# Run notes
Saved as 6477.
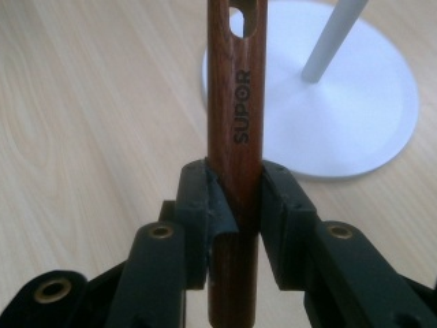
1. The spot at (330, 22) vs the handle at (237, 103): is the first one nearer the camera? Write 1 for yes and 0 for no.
0
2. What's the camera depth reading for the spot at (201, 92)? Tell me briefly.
It's 0.281 m away.
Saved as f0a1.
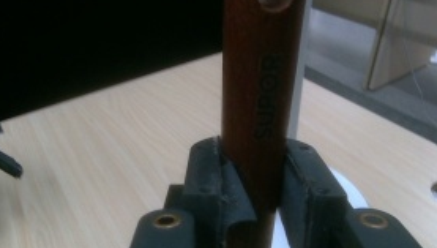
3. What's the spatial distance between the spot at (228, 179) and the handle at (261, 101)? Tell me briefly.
0.022 m or so.
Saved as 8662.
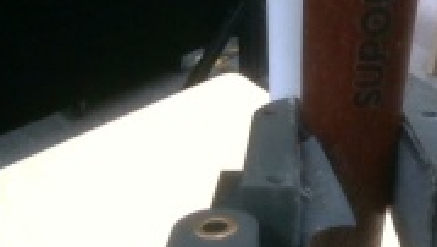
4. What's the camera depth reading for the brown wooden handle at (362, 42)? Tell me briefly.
Roughly 0.083 m from the viewpoint.
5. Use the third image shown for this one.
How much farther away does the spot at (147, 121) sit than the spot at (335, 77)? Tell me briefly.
I'd say 0.611 m.
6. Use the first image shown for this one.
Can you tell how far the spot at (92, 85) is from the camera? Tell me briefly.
I'd estimate 0.270 m.
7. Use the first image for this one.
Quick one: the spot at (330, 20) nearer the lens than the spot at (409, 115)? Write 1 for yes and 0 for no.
1
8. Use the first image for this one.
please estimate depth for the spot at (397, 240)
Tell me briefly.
Its depth is about 0.249 m.
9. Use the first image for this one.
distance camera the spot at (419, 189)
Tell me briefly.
Approximately 0.270 m.
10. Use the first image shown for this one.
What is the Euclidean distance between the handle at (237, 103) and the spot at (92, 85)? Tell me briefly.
roughly 0.225 m
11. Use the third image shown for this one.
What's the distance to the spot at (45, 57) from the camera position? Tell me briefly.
Estimated at 1.168 m.
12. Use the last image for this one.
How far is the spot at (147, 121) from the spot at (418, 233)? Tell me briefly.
I'd say 0.629 m.
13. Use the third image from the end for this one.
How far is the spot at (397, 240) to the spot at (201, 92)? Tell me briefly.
Roughly 0.212 m.
